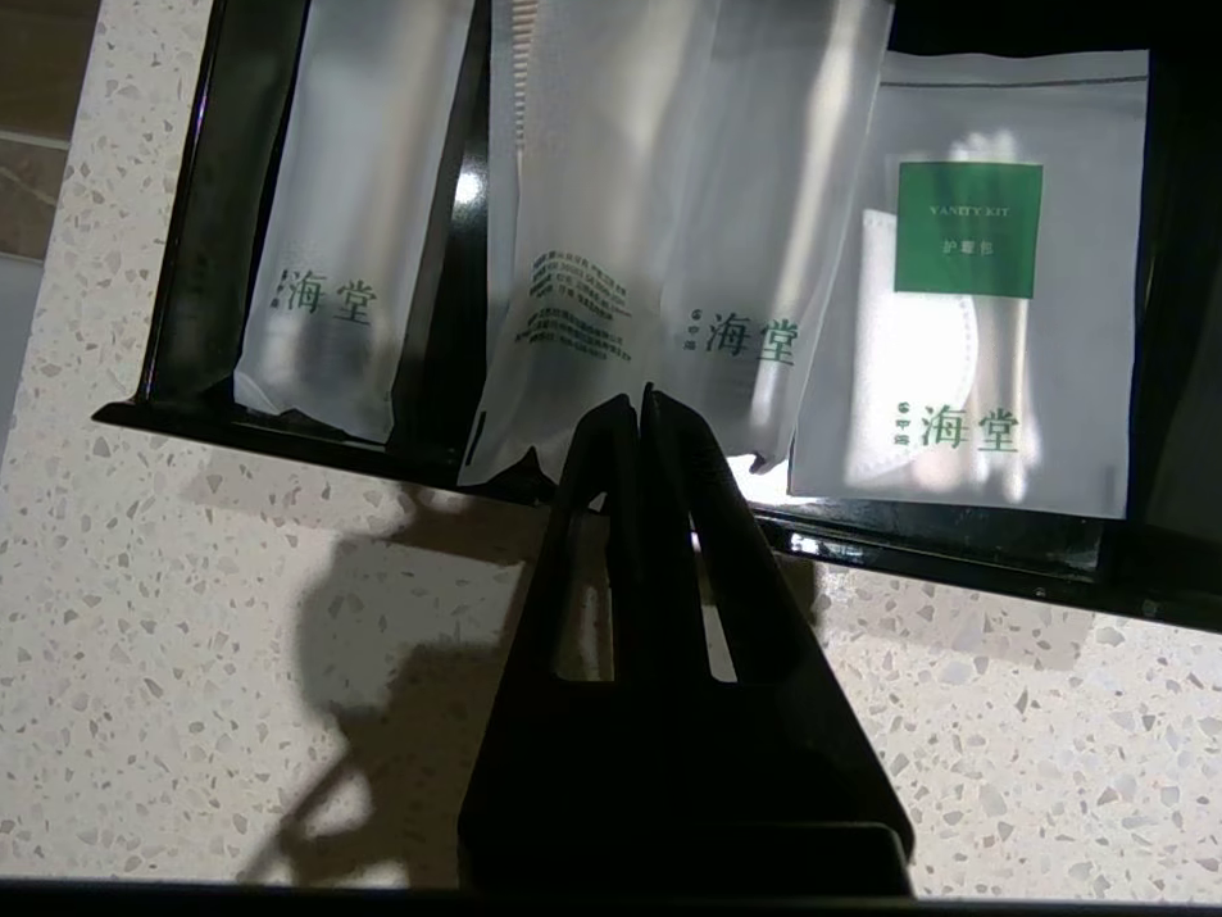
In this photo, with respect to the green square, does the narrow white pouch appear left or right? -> left
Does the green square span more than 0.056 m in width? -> nope
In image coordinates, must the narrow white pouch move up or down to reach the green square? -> down
